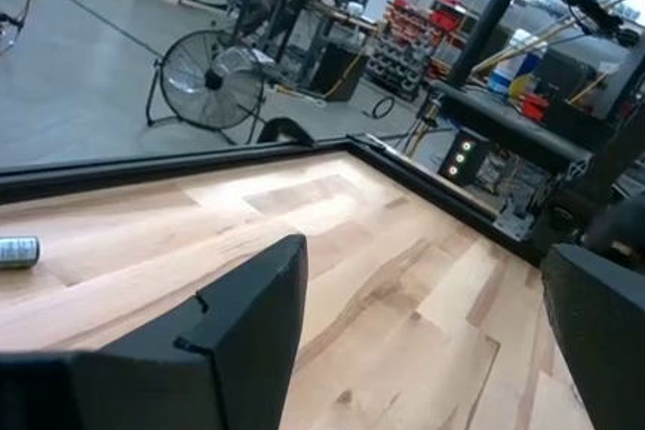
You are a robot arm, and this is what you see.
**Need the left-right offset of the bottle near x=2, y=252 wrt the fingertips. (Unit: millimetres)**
251 mm left.

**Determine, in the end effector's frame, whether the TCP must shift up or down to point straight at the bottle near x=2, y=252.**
Down.

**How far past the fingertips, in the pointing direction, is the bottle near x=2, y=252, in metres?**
Around 0.165 m.

